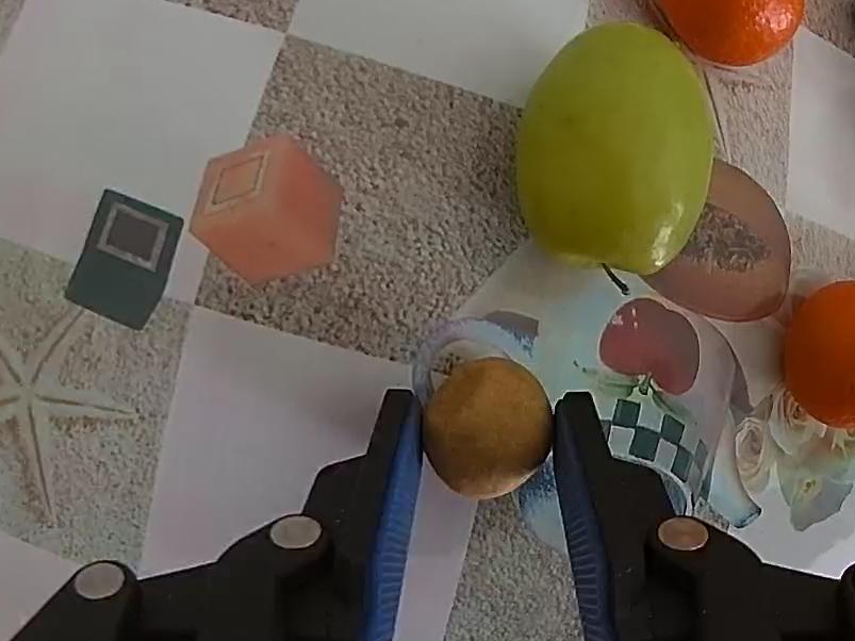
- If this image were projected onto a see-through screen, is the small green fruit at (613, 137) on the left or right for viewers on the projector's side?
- right
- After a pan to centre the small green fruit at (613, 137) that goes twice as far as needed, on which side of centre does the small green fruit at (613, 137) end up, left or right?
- left
